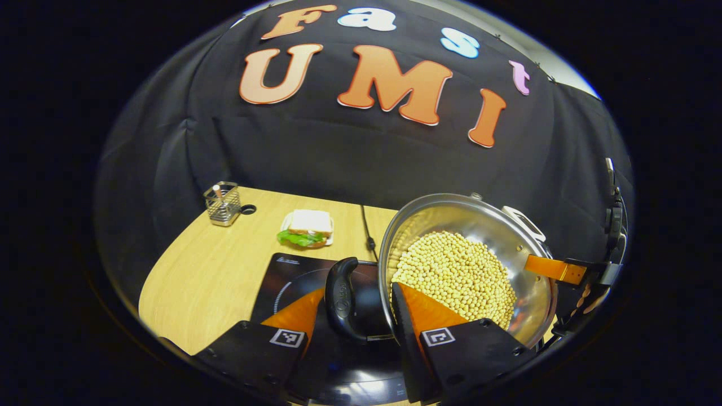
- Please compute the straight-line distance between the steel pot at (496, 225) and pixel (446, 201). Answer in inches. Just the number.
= 4.1
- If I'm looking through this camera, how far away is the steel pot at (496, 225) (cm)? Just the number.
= 22.0
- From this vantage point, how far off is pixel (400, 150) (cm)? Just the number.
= 60.7
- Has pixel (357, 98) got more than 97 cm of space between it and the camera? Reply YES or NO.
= NO.
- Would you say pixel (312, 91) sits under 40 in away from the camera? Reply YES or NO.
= YES.
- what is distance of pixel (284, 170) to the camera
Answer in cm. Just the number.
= 63.6
